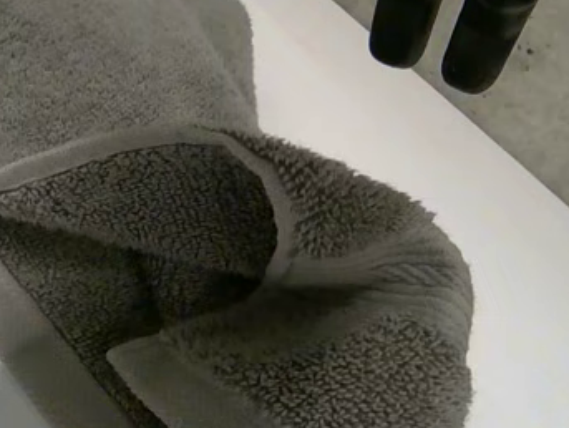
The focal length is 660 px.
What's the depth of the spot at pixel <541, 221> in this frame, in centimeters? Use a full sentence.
The spot at pixel <541, 221> appears at a camera distance of 55.5 cm.
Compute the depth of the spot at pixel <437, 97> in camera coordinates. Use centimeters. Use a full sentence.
The spot at pixel <437, 97> is at a depth of 63.8 cm.
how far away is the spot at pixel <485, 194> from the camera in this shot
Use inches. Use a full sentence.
The distance from the camera to the spot at pixel <485, 194> is 20.9 in.
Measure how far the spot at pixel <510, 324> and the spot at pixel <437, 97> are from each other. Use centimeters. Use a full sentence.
The straight-line distance between the spot at pixel <510, 324> and the spot at pixel <437, 97> is 29.2 cm.
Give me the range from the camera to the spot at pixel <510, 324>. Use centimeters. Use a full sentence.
Measured from the camera, the spot at pixel <510, 324> is 40.5 cm away.
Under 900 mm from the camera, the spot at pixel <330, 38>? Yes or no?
Yes
